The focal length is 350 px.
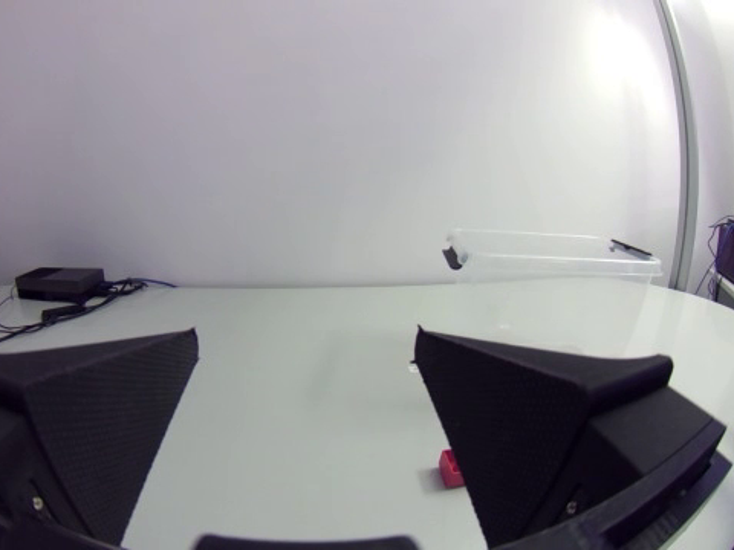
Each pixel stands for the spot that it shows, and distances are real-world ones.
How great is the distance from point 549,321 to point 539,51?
0.786 meters

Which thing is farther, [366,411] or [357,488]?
[366,411]

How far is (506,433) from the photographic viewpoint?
0.212 feet

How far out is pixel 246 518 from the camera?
0.215 metres

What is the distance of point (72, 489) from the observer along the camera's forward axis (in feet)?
0.120

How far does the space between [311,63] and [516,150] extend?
0.553 m

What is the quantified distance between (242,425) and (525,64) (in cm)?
100.7

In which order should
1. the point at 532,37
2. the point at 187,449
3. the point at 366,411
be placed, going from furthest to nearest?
the point at 532,37
the point at 366,411
the point at 187,449

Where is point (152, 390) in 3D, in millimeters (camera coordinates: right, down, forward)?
(-51, 30, 69)

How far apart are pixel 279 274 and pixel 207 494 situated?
0.603 metres

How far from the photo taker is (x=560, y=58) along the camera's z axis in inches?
29.62

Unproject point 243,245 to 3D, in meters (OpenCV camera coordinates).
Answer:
(-0.283, -0.068, 0.762)

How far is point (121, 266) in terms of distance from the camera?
72.1cm

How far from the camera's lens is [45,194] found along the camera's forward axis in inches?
24.37

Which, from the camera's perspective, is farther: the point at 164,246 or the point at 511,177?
the point at 511,177

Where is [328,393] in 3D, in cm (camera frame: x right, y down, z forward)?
(-4.3, 14.5, 40.3)

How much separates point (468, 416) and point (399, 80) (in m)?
0.796

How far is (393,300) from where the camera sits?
737mm

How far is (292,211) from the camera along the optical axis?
0.759 m

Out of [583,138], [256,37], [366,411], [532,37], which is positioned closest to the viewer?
[366,411]

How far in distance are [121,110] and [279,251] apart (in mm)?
536

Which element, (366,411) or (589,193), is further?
(589,193)

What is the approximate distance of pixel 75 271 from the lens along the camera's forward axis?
2.083 feet
